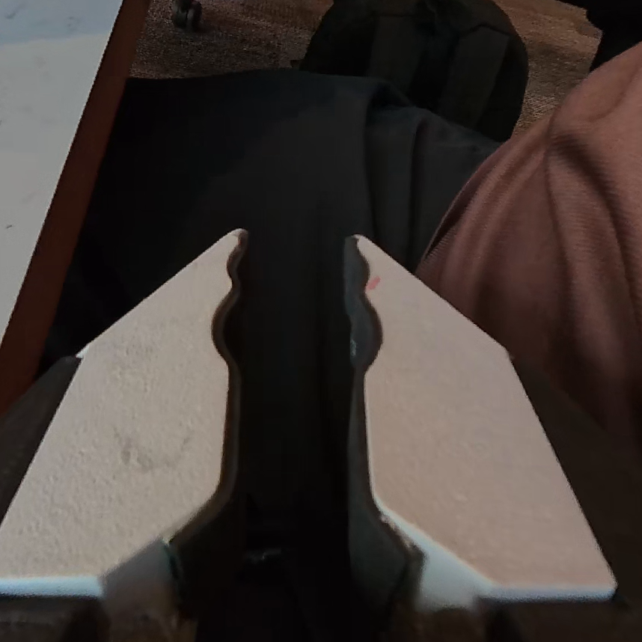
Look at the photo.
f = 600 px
1. Depth reading at pixel column 57, row 188 (m)? Roughly is fine. Leave out the unit.
0.15
2. Depth reading at pixel column 240, row 40 (m)? Roughly is fine. Leave out the unit.
1.28
3. Depth reading at pixel column 248, row 198 (m)? Roughly is fine. Leave out the unit.
0.28
4. Depth reading at pixel column 519, row 437 (m)? Roughly is fine. Leave out the unit.
0.08
